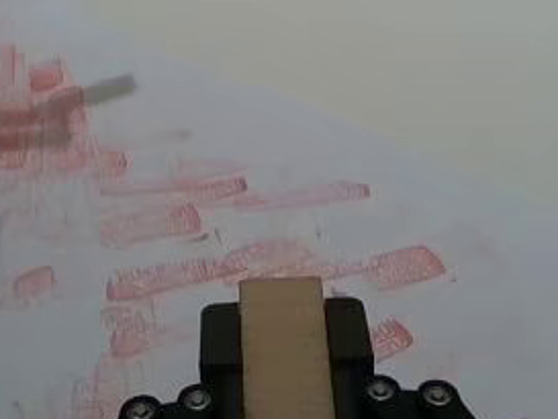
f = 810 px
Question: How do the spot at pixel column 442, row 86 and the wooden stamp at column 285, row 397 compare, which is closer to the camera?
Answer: The wooden stamp at column 285, row 397.

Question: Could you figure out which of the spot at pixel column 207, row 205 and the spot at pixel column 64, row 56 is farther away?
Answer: The spot at pixel column 64, row 56.

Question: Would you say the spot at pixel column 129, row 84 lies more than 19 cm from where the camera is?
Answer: Yes.

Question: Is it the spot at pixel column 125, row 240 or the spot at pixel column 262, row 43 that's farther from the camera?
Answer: The spot at pixel column 262, row 43.

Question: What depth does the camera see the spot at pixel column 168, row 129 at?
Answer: About 28 cm.

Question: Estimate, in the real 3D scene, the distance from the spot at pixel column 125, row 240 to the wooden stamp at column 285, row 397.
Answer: About 11 cm.

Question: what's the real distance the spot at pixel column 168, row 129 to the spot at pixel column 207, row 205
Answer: About 4 cm.

